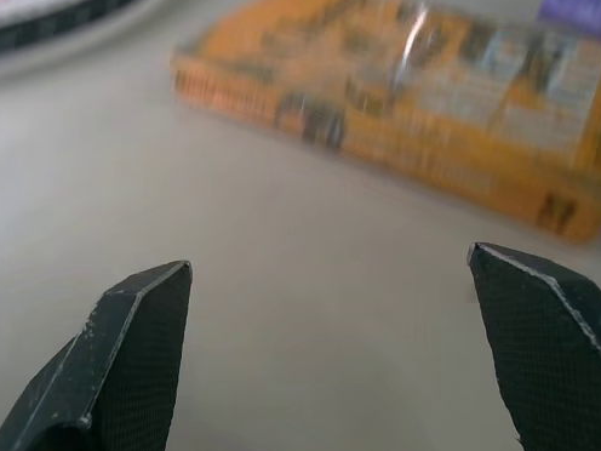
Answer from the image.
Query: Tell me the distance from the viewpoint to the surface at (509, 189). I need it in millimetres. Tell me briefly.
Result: The range from the camera to the surface at (509, 189) is 198 millimetres.
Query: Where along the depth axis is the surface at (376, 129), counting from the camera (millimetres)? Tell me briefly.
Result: The surface at (376, 129) appears at a camera distance of 206 millimetres.
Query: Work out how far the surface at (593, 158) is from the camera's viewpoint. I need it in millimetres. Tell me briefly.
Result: The distance between the lens and the surface at (593, 158) is 197 millimetres.
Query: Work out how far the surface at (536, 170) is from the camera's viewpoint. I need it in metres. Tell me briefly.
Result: The depth of the surface at (536, 170) is 0.194 metres.
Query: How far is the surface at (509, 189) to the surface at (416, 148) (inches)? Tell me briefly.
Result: The estimated distance from the surface at (416, 148) to the surface at (509, 189) is 1.6 inches.
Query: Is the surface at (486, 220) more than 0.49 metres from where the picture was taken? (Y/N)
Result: N
